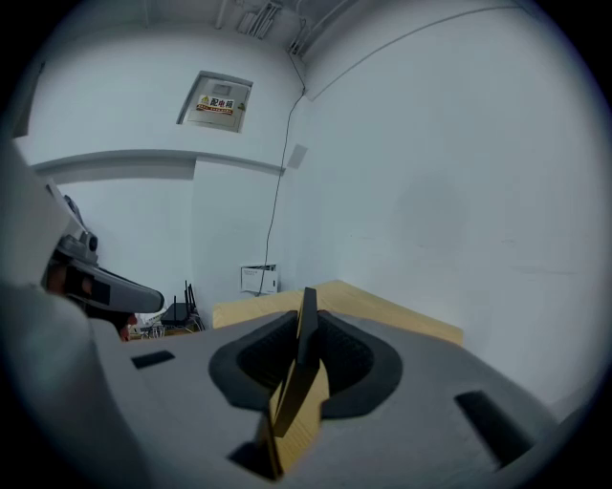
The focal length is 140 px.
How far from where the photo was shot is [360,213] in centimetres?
64.0

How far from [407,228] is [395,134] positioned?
1.315 ft

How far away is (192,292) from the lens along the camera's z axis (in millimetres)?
816

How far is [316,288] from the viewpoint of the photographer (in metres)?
0.64

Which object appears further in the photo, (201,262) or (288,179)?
(288,179)

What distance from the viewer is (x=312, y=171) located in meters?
0.94

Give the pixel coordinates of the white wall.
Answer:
[459, 190]

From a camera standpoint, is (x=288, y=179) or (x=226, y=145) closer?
(x=226, y=145)

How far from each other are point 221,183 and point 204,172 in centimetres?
14.4

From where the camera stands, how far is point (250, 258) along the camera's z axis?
1045mm

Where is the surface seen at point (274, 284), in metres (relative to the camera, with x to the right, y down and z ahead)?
(-0.238, 0.320, 1.039)

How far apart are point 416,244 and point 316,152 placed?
33.11 inches

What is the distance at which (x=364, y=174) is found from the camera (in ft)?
2.00

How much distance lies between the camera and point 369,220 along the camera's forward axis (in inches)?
23.81

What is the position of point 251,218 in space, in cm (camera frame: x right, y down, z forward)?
(-40.5, -17.1, 101.9)

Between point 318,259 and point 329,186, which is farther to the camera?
point 318,259

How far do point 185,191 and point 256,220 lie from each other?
0.56 meters

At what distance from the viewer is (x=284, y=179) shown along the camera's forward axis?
111.4 cm
